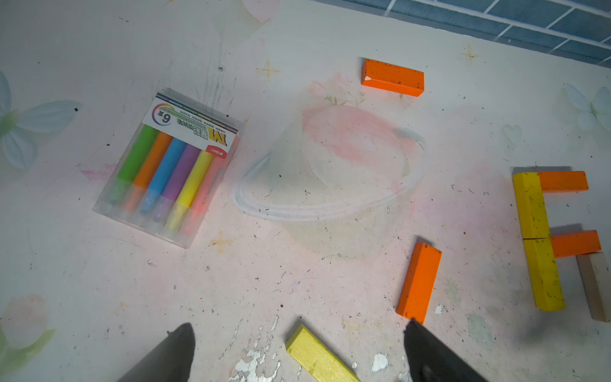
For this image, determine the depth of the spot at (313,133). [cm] I'd estimate 28.5 cm.
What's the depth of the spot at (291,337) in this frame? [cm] The depth is 24.0 cm.
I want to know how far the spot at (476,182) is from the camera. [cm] I'd estimate 31.2 cm.
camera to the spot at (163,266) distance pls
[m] The depth is 0.236 m.
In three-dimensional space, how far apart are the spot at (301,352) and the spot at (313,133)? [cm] roughly 24.3 cm
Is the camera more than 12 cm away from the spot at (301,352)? Yes
